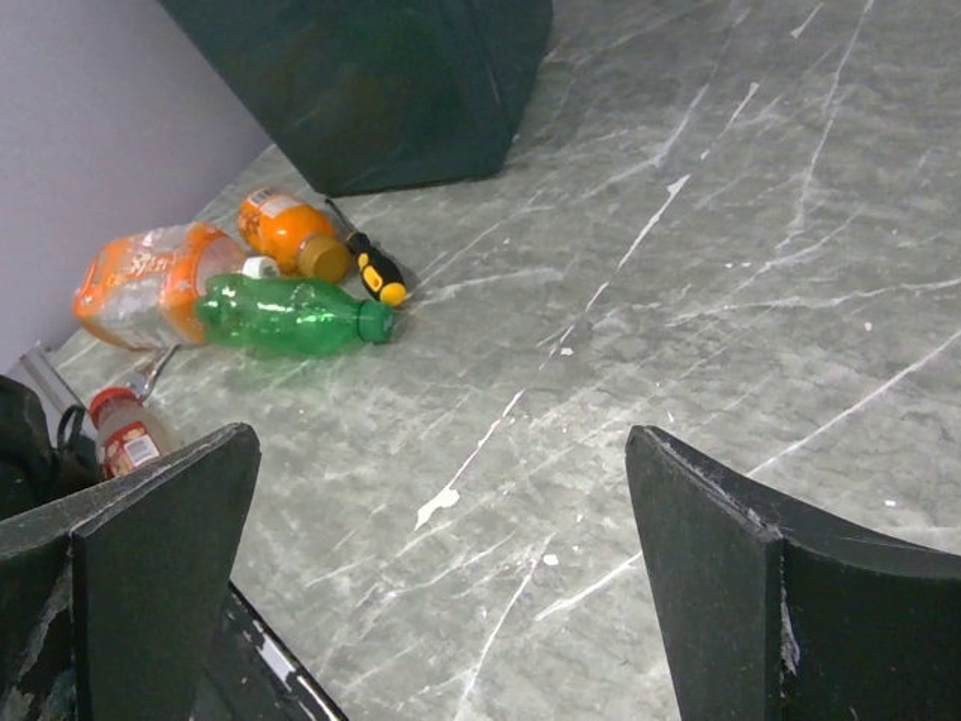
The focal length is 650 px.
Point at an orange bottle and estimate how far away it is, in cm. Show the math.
Location: (284, 229)
Edge pixels: (276, 260), (315, 209)
Span in the image = √((315 − 276)² + (260 − 209)²) = 64 px
Physical span ≈ 5.6 cm
Distance = focal length × physical span / span in the image = 650 × 5.6 / 64 = 56.9 cm
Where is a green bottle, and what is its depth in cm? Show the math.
Location: (293, 316)
Edge pixels: (291, 353), (296, 279)
Span in the image = √((296 − 291)² + (353 − 279)²) = 74 px
Physical span ≈ 5.8 cm
Distance = focal length × physical span / span in the image = 650 × 5.8 / 74 = 50.9 cm
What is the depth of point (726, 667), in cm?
9.4
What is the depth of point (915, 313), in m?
0.367
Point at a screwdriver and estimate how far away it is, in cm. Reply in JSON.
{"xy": [377, 269], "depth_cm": 52.1}
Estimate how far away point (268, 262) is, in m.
0.563
